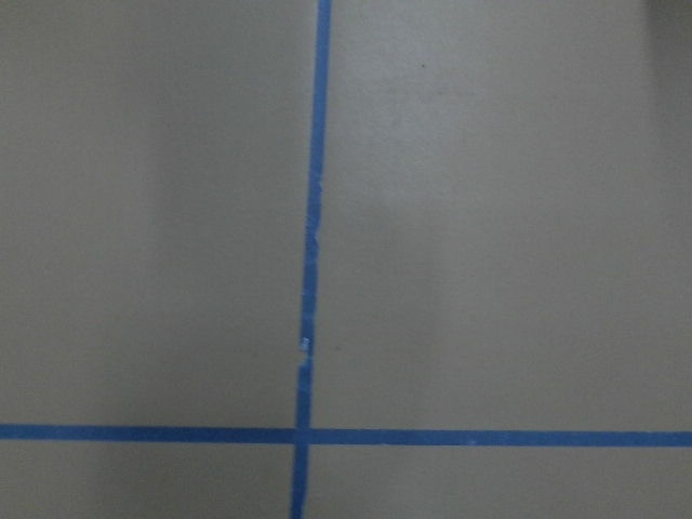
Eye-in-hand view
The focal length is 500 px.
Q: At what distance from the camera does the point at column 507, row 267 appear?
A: The point at column 507, row 267 sits about 13.8 inches away.
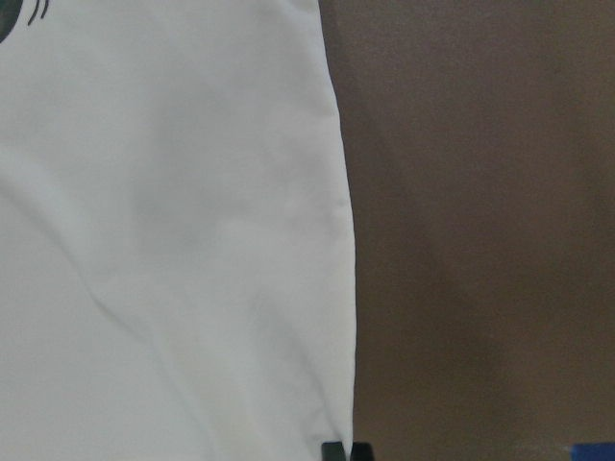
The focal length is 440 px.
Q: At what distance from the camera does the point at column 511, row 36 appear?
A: The point at column 511, row 36 sits about 8.4 inches away.
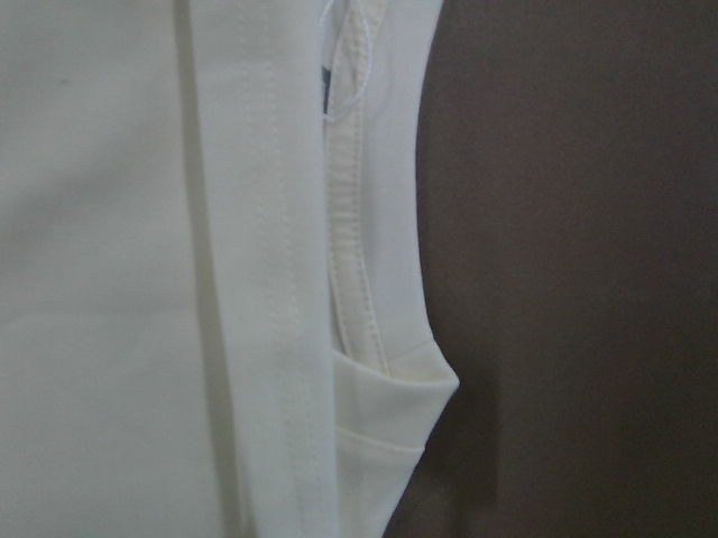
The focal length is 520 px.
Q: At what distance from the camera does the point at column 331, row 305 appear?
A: The point at column 331, row 305 sits about 6.0 inches away.
